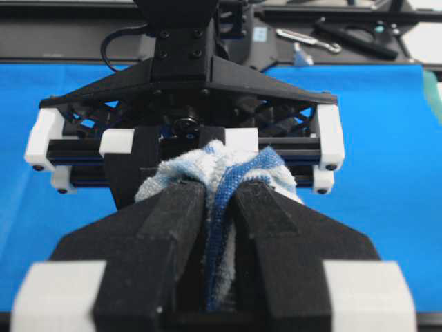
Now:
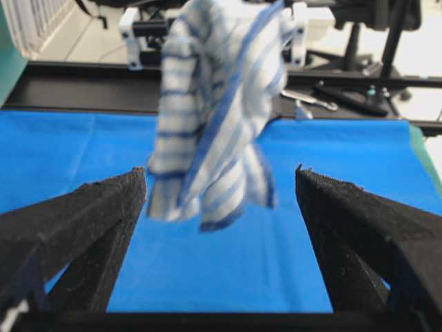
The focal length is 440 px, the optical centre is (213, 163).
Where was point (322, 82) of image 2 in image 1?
[323, 19]
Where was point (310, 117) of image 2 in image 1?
[310, 63]
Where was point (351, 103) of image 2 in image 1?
[356, 43]
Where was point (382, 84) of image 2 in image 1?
[391, 19]
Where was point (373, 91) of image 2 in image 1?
[381, 28]
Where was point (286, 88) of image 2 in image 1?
[283, 27]
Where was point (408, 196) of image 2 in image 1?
[421, 156]
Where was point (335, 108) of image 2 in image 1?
[339, 49]
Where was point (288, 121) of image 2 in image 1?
[286, 68]
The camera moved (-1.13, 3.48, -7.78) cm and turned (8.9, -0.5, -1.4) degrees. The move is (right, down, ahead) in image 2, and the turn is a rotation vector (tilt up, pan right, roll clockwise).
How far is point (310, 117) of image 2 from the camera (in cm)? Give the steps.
Same point in image 1: (310, 63)
Lens distortion: small
Corrected for the turn = (310, 63) rotated by (-8.9, 0.5, 1.4) degrees = (313, 135)
Parallax in y = 135 - 117 = 18 px
Pixels from centre = 135 - 163 = -28 px
Depth = (focal length · move down - pixels from centre · move ahead) / parallax = (440 · 3.48 - (-28) · (-7.78)) / 18 = (1531.2 - 217.84) / 18 = 1313.36 / 18 = 73.0 cm
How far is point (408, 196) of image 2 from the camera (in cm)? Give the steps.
Same point in image 1: (421, 156)
Lens distortion: small
Corrected for the turn = (421, 156) rotated by (-8.9, 0.5, 1.4) degrees = (427, 230)
Parallax in y = 230 - 196 = 34 px
Pixels from centre = 230 - 163 = 67 px
Depth = (focal length · move down - pixels from centre · move ahead) / parallax = (440 · 3.48 - 67 · (-7.78)) / 34 = (1531.2 - (-521.26)) / 34 = 2052.46 / 34 = 60.4 cm
